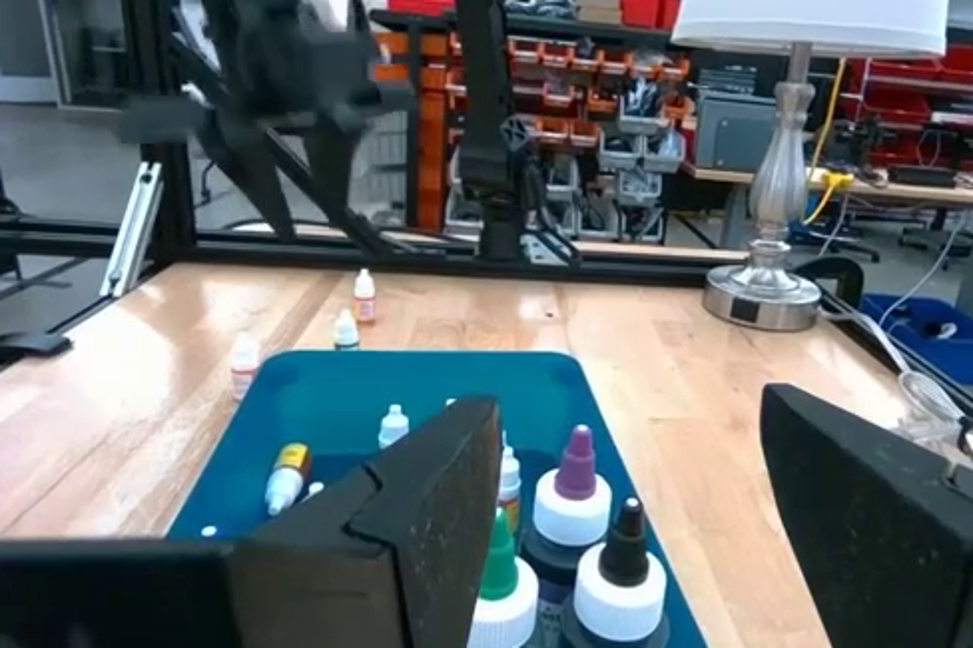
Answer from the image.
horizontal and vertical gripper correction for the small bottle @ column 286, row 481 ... 164 millimeters to the left; 160 millimeters down
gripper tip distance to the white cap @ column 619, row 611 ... 108 millimeters
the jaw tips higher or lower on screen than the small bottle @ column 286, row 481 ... higher
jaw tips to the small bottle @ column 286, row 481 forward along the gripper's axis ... 195 millimeters
